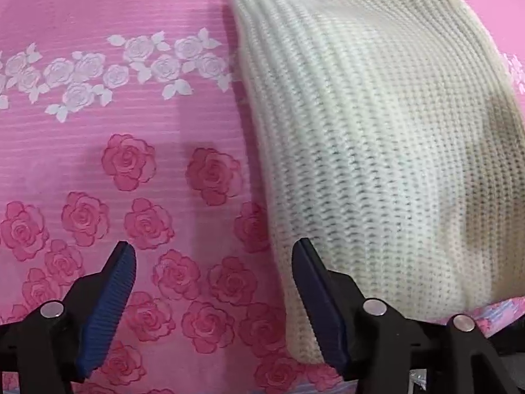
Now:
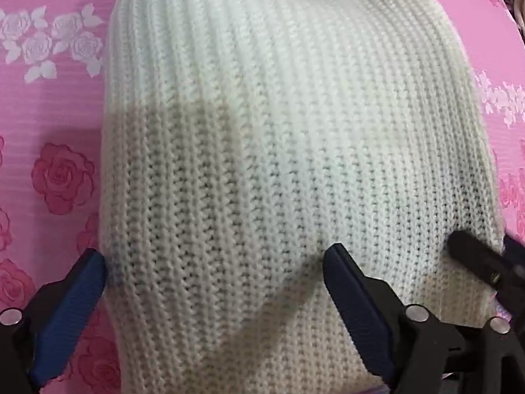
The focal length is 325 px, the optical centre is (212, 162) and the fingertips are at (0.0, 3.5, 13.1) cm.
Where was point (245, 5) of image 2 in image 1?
[348, 30]
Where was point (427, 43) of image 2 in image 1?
[469, 46]
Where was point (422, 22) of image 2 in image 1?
[463, 30]
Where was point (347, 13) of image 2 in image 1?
[410, 29]
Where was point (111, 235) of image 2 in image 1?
[279, 218]
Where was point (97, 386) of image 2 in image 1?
[255, 345]
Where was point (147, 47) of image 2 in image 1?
[289, 70]
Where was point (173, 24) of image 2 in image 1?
[305, 51]
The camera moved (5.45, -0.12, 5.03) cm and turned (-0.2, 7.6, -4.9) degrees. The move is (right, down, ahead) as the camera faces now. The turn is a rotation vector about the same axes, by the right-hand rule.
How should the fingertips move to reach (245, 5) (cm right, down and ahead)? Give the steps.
Match in image 1: (348, 30)
Lens distortion: too large to triangulate
Depth by eye ≈ 13.4 cm
Right of the camera ≈ 1.5 cm
Down from the camera ≈ -7.1 cm
From the fingertips = (right, down, depth) - fingertips = (1.5, -7.1, 13.4) - (0.0, 3.5, 13.1) = (1.5, -10.6, 0.3) cm
Would closing now pinch that exact spot? no
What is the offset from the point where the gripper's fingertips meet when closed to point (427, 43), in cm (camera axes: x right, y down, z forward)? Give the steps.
Match in image 1: (469, 46)
Lens distortion: too large to triangulate
Depth by eye ≈ 14.8 cm
Right of the camera ≈ 12.4 cm
Down from the camera ≈ -6.9 cm
From the fingertips = (right, down, depth) - fingertips = (12.4, -6.9, 14.8) - (0.0, 3.5, 13.1) = (12.4, -10.4, 1.7) cm
Would closing now pinch that exact spot? no
